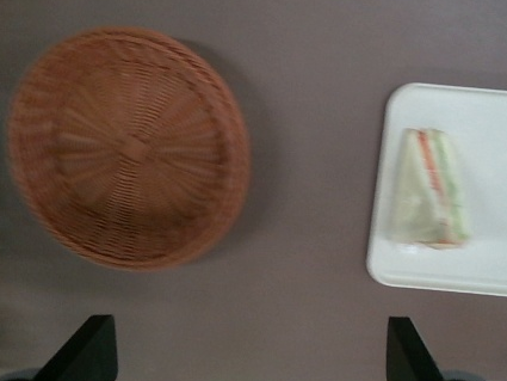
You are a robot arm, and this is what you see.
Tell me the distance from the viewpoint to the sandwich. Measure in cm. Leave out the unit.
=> 54.4
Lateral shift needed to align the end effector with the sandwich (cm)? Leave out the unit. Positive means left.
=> -18.0
